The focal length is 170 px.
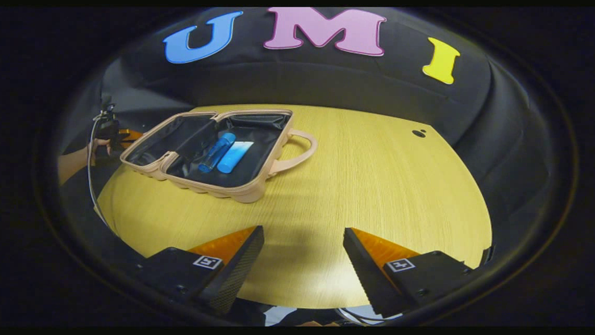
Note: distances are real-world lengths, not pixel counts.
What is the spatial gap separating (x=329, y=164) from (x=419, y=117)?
0.53m

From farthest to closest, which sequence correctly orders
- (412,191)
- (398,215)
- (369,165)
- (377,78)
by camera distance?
1. (377,78)
2. (369,165)
3. (412,191)
4. (398,215)

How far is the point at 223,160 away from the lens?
1.068ft

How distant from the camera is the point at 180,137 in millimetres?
341

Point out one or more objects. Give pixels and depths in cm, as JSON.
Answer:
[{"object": "wooden table", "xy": [374, 198], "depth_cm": 28.0}, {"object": "blue bottle", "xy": [217, 152], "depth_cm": 36.0}]

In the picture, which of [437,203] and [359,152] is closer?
[437,203]

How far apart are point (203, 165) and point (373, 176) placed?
0.37 m

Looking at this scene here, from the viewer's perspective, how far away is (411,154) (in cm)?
38.6

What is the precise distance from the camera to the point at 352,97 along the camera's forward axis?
526 mm

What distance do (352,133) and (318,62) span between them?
0.28 meters

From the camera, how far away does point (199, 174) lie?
0.32 m

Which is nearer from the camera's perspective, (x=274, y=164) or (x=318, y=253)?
(x=318, y=253)

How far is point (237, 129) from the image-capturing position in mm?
459

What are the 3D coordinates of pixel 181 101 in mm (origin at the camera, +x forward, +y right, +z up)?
(551, -527, 340)

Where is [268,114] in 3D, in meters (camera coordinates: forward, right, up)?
(0.436, -0.082, 0.167)

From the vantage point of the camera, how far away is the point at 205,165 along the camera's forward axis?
32.6 cm

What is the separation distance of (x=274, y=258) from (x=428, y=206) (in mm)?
314

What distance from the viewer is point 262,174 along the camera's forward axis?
257 millimetres
